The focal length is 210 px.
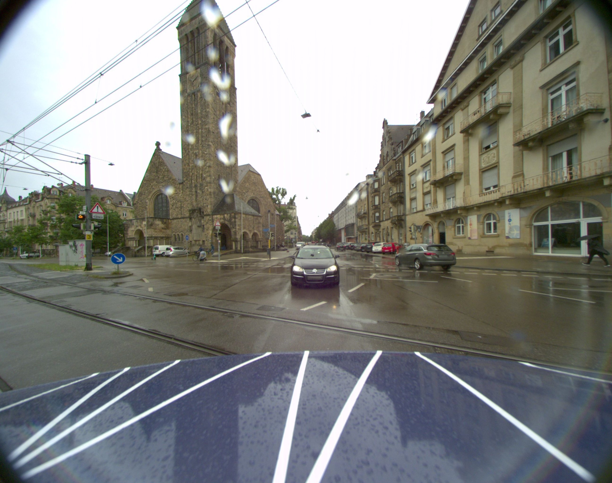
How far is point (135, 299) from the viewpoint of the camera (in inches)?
266

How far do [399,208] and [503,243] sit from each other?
20.2m

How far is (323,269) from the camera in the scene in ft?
24.4

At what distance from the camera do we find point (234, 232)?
1355 inches

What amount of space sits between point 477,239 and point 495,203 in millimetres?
3841

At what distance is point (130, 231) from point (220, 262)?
29285 millimetres

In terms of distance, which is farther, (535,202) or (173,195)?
(173,195)

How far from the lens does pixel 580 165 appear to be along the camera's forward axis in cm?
1231

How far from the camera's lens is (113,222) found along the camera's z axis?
44759 millimetres

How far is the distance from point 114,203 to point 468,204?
95.9 meters

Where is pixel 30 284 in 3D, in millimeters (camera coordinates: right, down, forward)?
(-13106, 1920, 10162)

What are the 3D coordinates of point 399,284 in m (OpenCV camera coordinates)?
(3.85, 1.67, 8.96)

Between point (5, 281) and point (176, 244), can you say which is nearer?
point (5, 281)

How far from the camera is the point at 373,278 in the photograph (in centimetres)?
1026

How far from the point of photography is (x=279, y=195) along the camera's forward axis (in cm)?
7958

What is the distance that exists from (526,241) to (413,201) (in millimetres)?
17485

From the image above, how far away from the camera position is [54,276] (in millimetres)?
12406

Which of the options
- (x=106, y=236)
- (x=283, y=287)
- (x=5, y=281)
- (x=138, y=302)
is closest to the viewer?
(x=138, y=302)

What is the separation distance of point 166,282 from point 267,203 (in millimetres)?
46463

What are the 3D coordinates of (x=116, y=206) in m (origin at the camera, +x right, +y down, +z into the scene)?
(-64.59, -12.83, 72.87)

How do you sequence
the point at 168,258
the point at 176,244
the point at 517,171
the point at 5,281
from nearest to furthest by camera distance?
the point at 5,281 → the point at 517,171 → the point at 168,258 → the point at 176,244

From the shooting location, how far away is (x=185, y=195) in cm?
3896

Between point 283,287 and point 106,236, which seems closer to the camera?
point 283,287
